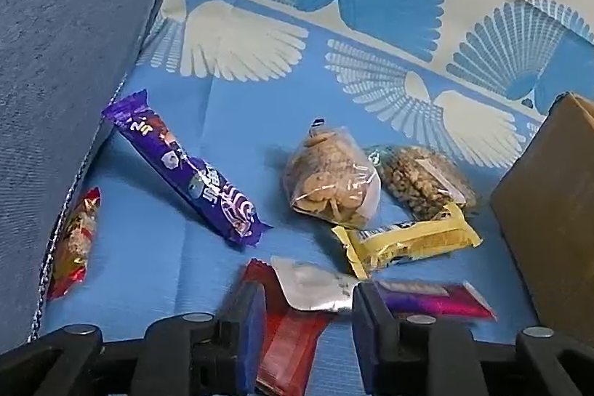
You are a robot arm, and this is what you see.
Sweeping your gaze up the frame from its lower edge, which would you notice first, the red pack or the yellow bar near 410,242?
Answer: the red pack
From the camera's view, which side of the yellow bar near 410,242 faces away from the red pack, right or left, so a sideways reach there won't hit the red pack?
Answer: right
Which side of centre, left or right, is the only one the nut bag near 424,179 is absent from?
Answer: left
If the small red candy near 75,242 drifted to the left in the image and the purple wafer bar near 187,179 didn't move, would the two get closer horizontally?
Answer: no
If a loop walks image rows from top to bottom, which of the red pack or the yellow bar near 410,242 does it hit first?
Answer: the yellow bar
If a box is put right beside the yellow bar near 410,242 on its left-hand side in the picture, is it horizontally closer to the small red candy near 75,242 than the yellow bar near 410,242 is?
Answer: yes
